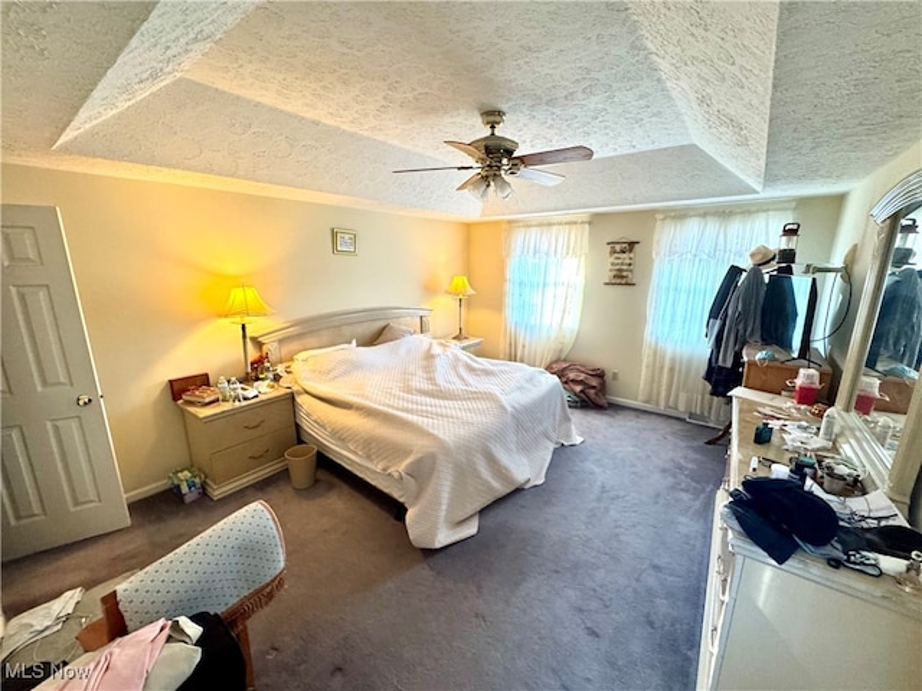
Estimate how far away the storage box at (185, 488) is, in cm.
266.6
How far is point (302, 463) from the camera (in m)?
2.783
